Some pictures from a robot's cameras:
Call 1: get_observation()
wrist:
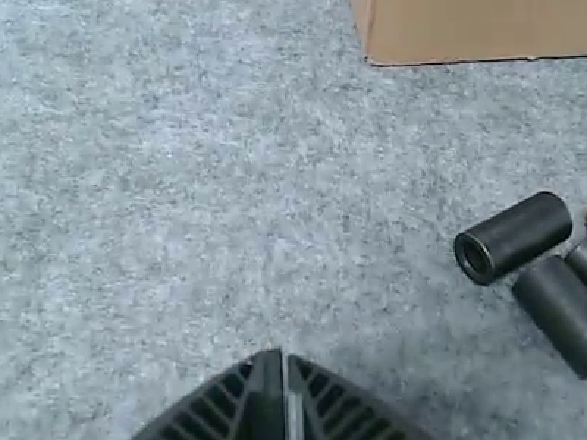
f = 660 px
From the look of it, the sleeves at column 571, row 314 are 18.6 cm from the camera.
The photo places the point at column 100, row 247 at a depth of 21.0 cm.
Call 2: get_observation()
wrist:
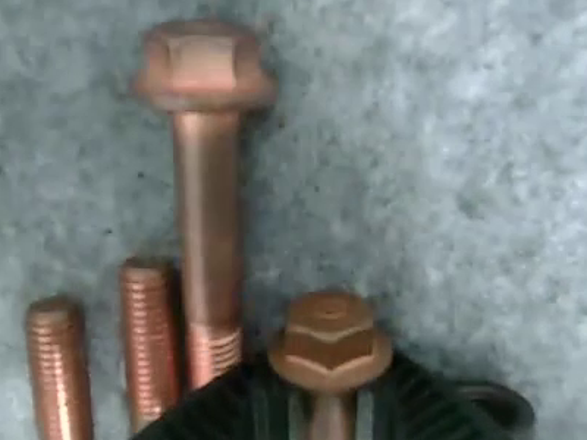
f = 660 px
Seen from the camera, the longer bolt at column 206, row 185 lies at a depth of 9.9 cm.
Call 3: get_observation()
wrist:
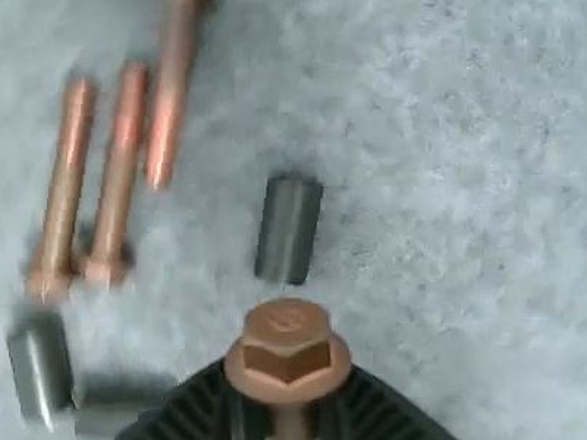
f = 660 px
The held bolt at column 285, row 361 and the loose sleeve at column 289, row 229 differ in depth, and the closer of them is the held bolt.
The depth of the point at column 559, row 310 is 22.0 cm.
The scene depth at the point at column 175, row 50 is 20.9 cm.
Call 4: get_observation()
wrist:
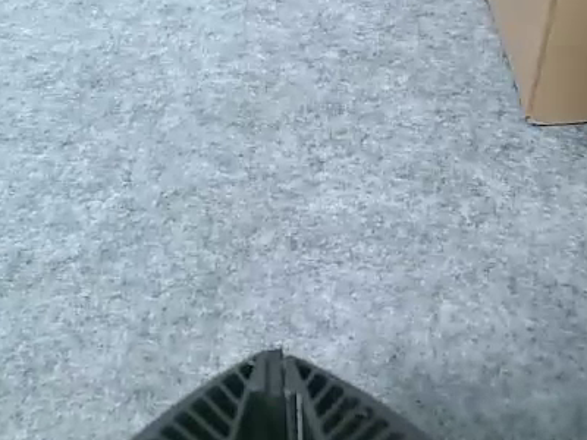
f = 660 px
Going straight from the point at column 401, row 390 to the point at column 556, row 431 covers 4.5 cm.
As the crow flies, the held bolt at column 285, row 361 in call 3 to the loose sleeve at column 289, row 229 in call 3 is 10.6 cm.
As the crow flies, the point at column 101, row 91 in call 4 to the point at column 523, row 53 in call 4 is 17.4 cm.
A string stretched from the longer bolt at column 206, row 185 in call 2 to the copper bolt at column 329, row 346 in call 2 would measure 3.0 cm.
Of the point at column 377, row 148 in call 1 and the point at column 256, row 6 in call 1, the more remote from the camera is the point at column 256, row 6 in call 1.
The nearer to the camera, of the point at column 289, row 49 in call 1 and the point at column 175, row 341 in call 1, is the point at column 175, row 341 in call 1.
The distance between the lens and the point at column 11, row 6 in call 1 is 27.0 cm.
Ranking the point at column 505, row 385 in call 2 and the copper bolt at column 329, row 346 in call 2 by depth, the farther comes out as the point at column 505, row 385 in call 2.
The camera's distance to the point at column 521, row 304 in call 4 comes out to 20.6 cm.
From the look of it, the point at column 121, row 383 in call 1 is 18.6 cm from the camera.
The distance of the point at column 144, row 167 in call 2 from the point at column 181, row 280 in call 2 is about 2.0 cm.
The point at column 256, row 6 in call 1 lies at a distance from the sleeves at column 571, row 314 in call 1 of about 17.3 cm.
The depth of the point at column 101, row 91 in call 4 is 29.2 cm.
